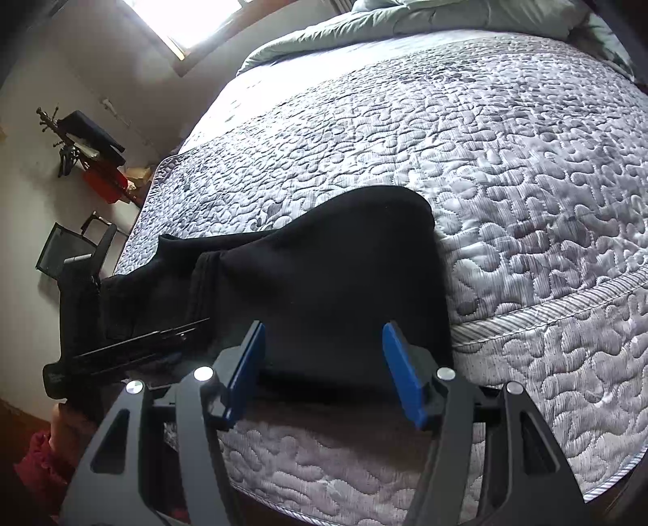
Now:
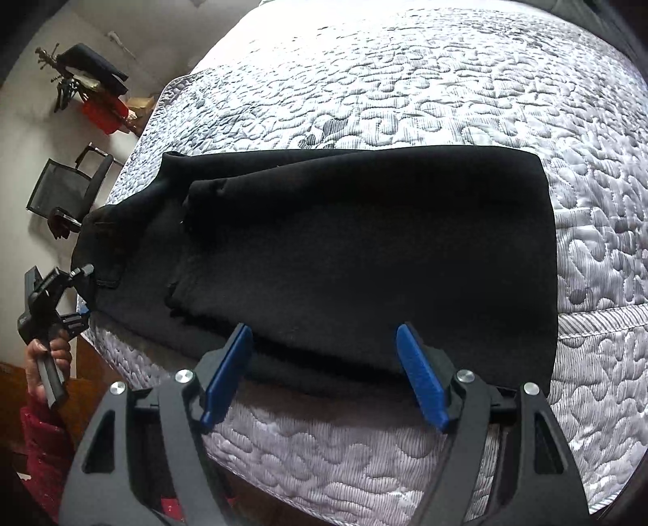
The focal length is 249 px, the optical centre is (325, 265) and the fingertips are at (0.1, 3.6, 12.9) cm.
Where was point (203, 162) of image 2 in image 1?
[191, 243]
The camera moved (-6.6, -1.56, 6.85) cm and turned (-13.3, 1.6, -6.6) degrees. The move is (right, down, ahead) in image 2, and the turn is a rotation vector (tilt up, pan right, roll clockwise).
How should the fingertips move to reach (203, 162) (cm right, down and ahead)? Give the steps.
Match in image 1: (191, 243)
Lens distortion: too large to triangulate
Depth ≈ 20.3 cm
Right of the camera ≈ -11.8 cm
Down from the camera ≈ -9.9 cm
From the fingertips = (right, down, depth) - fingertips = (-11.8, -9.9, 20.3) - (0.1, 3.6, 12.9) = (-11.9, -13.5, 7.4) cm
Between the fingers? no
